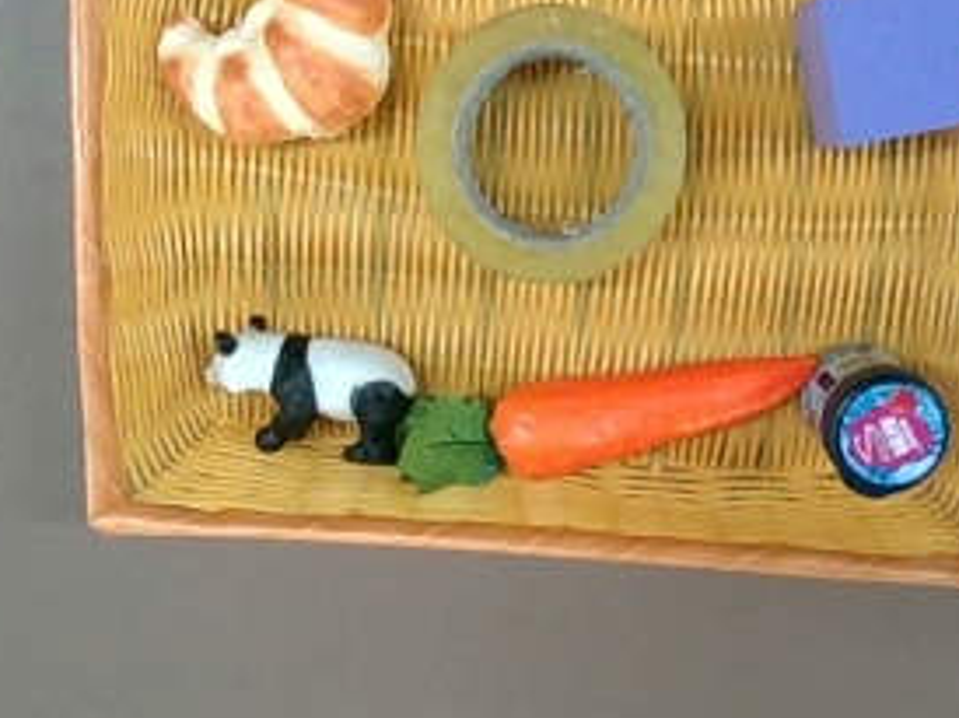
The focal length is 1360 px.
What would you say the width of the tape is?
10.9 cm.
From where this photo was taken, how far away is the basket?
59.8 cm.
